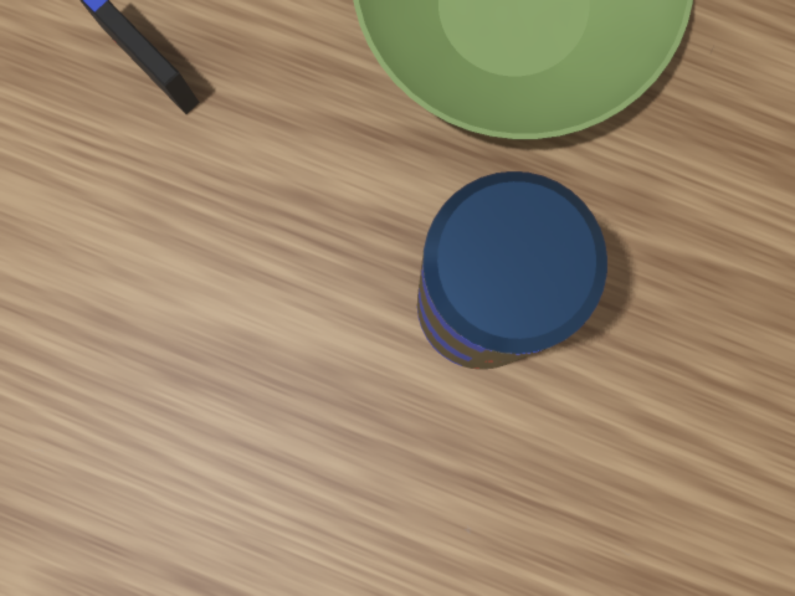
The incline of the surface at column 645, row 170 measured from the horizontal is 0°.
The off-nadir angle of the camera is 6°.
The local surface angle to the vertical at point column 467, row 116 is 40°.
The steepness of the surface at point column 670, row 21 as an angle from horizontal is 52°.
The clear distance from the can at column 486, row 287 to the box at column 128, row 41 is 121 millimetres.
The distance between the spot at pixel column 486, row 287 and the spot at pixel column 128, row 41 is 193 millimetres.
